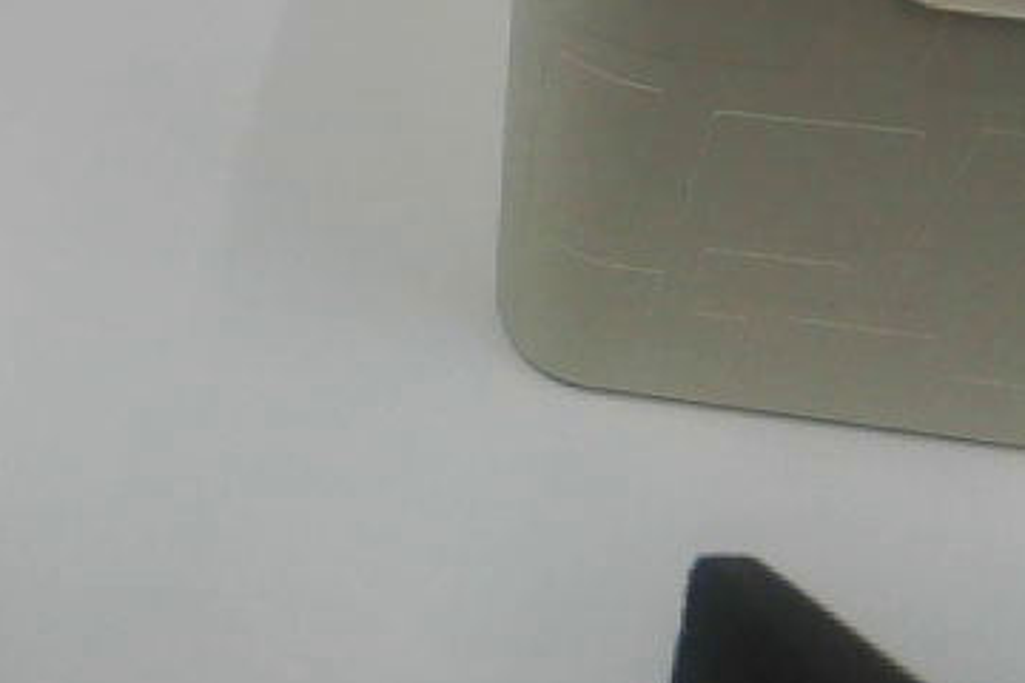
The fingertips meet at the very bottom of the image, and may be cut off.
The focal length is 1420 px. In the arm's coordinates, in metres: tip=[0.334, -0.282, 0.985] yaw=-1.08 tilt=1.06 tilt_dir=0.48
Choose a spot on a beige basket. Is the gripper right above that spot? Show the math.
Beige basket: pixel (849, 194)
Spot straight below the gripper: below the picture
Offset right in the picture ≈ 0.138 m
Offset up in the picture ≈ 0.181 m
Picture right, in the arm's axes = (cos(yaw), sin(yaw)) = (cos(-1.08), sin(-1.08)) = (0.471, -0.882)
Picture up, in the arm's axes = (-sin(yaw), cos(yaw)) = (0.882, 0.471)
Move = offset right × picture right + offset up × picture up = 0.138 × (0.471, -0.882) + 0.181 × (0.882, 0.471) = (0.225, -0.036) m
Target = tip + move = (0.334, -0.282) + (0.225, -0.036) = (0.559, -0.318) m
Length of the move = √(0.225² + (-0.036)²) = 0.228 m
Lined up (within 0.02 m)? 0.228 ≥ 0.02, so no
